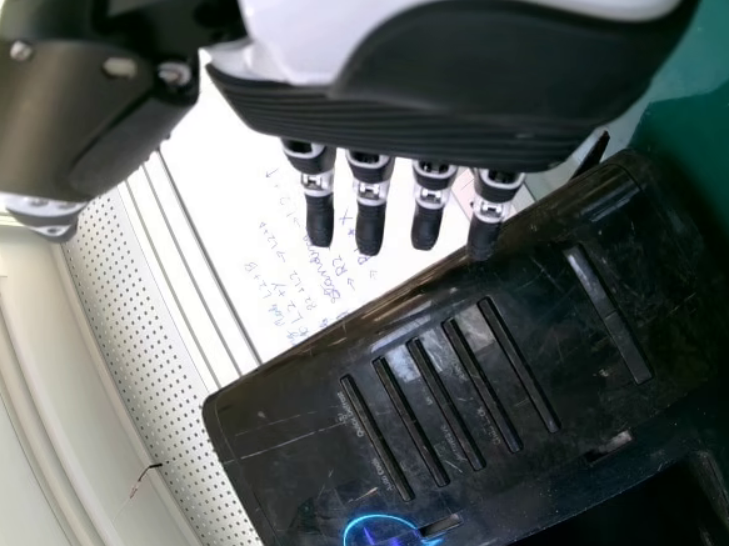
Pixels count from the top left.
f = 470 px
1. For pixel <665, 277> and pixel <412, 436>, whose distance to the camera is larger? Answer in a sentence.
Between pixel <665, 277> and pixel <412, 436>, the more distant from the lens is pixel <412, 436>.
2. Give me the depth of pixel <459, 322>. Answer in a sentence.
The camera is separated from pixel <459, 322> by 19.2 centimetres.
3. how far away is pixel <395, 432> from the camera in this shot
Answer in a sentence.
Relative to the camera, pixel <395, 432> sits at a depth of 19.5 centimetres.
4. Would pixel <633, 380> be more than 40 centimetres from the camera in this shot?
no
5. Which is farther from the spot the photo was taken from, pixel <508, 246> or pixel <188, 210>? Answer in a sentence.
Out of pixel <508, 246> and pixel <188, 210>, the one further from the camera is pixel <188, 210>.
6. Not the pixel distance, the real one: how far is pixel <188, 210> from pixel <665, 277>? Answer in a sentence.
The direct distance between pixel <188, 210> and pixel <665, 277> works out to 83.6 centimetres.
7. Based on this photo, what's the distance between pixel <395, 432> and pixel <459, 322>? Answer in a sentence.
A straight line from pixel <395, 432> to pixel <459, 322> would be 5.5 centimetres long.
